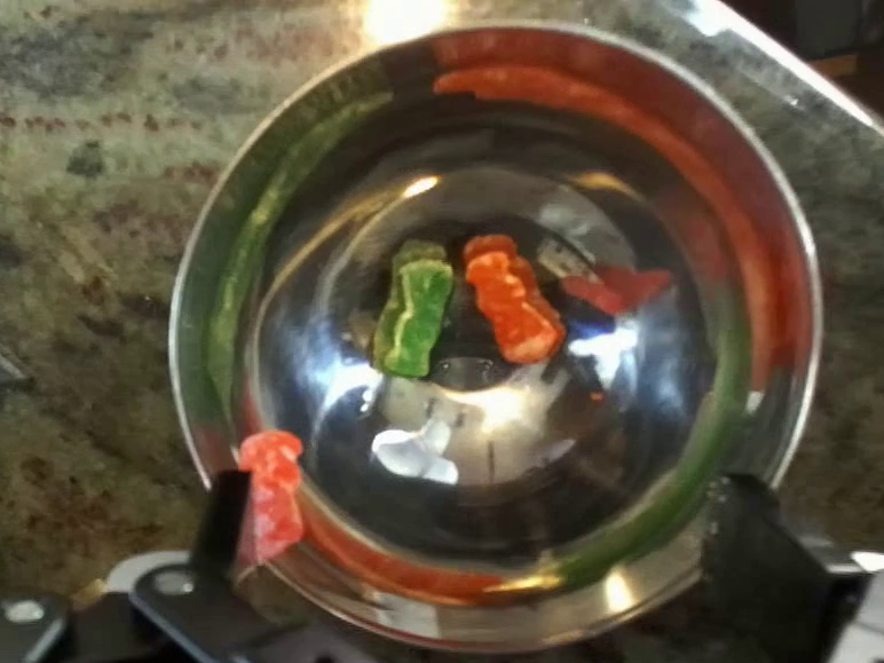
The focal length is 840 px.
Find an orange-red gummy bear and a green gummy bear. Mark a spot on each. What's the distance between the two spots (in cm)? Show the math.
Orange-red gummy bear: at (513, 300), depth ≈ 20.0 cm
Green gummy bear: at (415, 309), depth ≈ 20.3 cm
Gap across the image ≈ 2.3 cm
Depth gap = 20.3 − 20.0 = 0.3 cm
Total distance = √(gap across the image² + depth gap²) = √(2.3² + 0.3²) = 2.3 cm
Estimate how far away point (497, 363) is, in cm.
20.6
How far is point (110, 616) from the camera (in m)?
0.115
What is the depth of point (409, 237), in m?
0.202
